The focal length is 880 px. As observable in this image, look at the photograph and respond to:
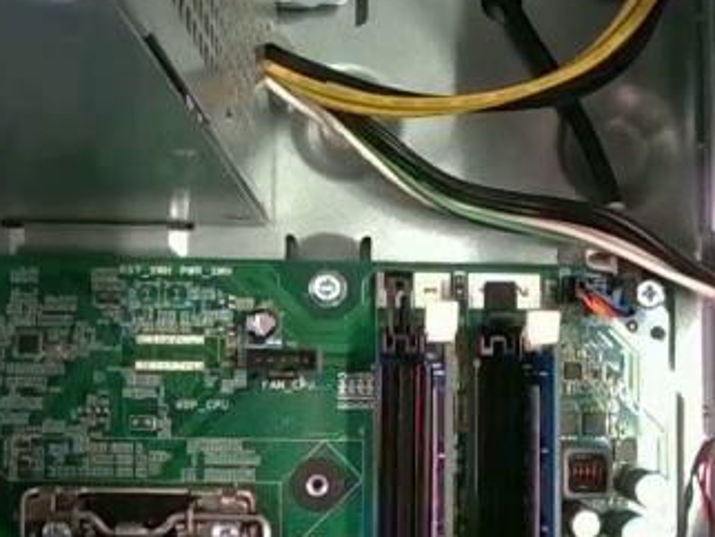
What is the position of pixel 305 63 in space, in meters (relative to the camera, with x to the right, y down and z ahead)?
(-0.011, -0.043, 0.187)

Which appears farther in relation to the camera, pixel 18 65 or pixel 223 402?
pixel 223 402

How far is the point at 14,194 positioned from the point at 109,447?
0.059m

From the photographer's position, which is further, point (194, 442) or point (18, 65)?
point (194, 442)

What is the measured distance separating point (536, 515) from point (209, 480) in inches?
2.79

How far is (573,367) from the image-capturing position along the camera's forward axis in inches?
7.68

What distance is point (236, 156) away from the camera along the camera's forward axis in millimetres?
144

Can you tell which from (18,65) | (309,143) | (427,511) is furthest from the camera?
(309,143)

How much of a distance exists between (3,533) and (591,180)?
0.155m

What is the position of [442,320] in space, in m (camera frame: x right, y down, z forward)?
(0.018, 0.011, 0.179)

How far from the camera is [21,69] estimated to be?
0.306 ft

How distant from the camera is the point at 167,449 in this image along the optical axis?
0.193 meters

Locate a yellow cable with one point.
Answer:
[576,69]

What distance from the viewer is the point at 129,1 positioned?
0.251 feet

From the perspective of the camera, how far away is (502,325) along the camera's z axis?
0.613ft

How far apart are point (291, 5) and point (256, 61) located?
0.047 metres

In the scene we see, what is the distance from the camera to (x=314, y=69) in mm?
185

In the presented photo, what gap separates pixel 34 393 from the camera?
0.194 meters
